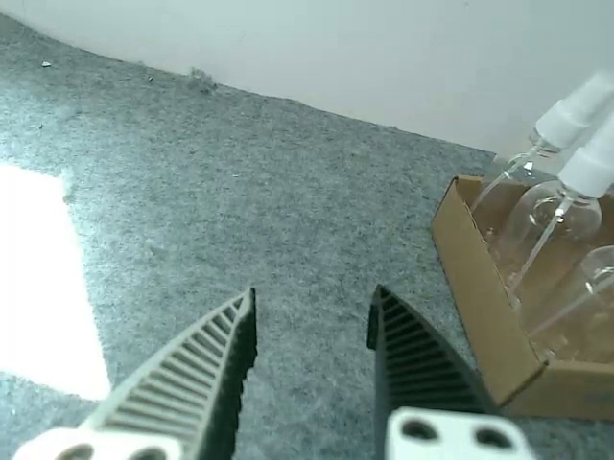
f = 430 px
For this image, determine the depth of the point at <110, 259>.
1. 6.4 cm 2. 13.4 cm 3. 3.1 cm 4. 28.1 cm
4
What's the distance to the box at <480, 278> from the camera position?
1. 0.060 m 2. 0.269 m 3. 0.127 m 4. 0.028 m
2
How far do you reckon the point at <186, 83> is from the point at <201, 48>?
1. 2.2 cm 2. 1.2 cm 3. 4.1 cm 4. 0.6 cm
3
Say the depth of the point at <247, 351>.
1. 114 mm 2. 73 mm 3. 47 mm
1
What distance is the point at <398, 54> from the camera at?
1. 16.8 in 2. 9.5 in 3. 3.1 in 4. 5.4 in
1
